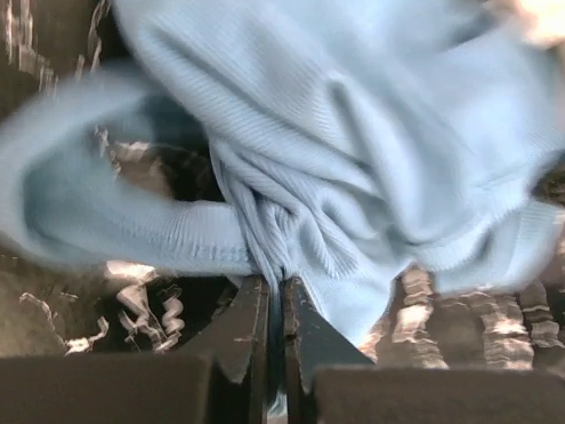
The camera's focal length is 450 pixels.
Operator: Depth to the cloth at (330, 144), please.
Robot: around 140 mm
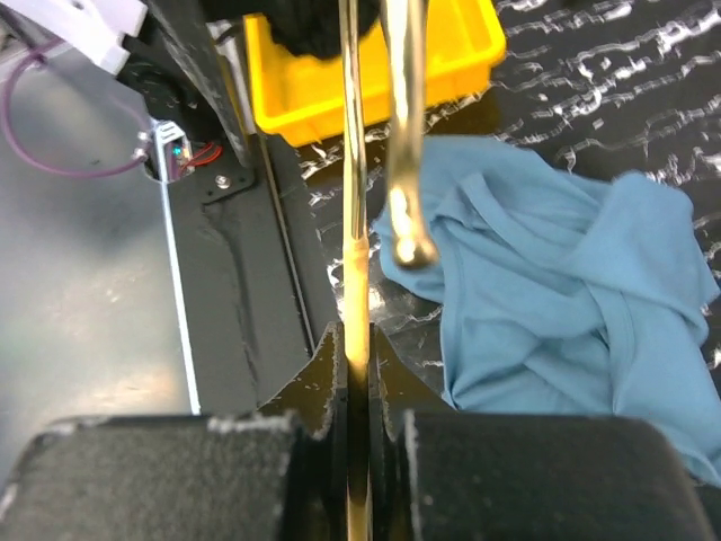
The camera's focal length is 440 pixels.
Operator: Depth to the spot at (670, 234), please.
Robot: around 313 mm
